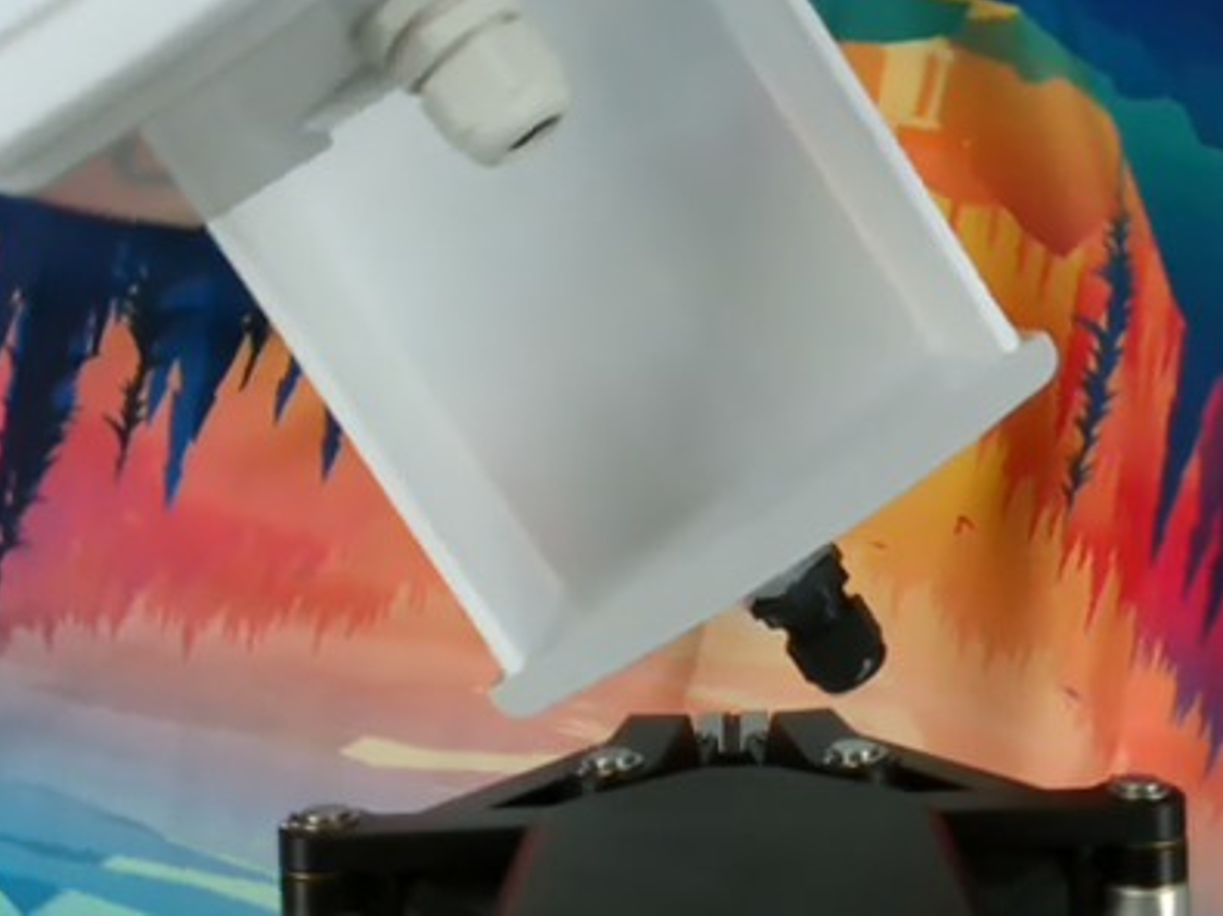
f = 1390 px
So which is further, the handle or the drawer? Tell me briefly.
That's the drawer.

What's the handle's width? I need it in cm. Tell me briefly.
Around 2 cm, I'd say.

The handle — how long is it? I need it in cm. Tell me briefly.
It comes to about 4 cm.

